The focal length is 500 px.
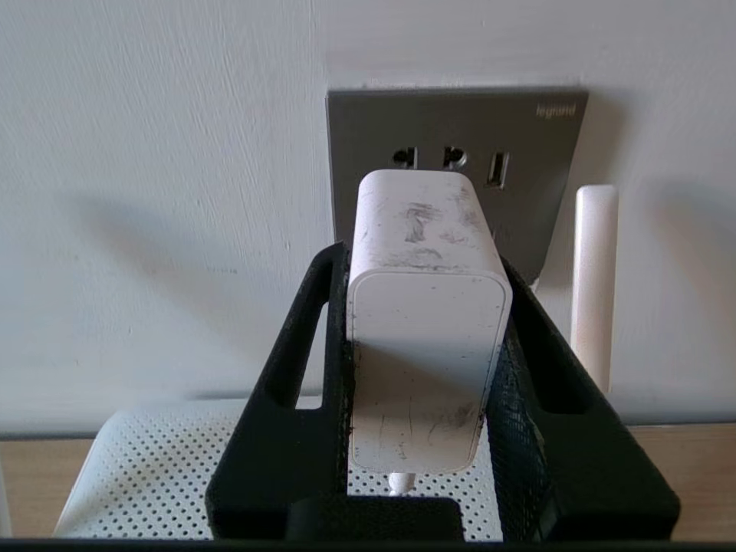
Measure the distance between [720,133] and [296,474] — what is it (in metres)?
0.205

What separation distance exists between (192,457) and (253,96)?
168 mm

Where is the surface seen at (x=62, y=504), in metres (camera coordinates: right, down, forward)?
(-0.161, 0.121, 0.260)

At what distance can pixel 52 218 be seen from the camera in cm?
20.7

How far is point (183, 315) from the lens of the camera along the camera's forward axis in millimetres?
240

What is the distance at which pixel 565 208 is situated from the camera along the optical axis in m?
0.209

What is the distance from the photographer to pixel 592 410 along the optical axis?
7.9cm

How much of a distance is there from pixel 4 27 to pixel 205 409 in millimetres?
184

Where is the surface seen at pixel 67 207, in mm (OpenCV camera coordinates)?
(-123, -28, 204)

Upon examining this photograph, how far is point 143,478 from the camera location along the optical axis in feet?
0.756

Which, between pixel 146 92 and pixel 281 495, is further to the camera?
pixel 146 92

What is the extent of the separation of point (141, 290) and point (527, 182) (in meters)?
0.175

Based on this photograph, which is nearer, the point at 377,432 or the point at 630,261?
the point at 377,432

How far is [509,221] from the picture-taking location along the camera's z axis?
0.202 m

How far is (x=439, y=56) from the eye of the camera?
171mm

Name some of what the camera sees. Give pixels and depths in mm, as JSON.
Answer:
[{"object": "wall socket", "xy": [528, 160], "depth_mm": 186}, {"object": "adapter", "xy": [425, 338], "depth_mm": 98}, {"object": "router", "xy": [145, 468], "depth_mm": 235}]

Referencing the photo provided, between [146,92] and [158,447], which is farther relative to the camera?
[158,447]

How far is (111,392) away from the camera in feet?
0.894
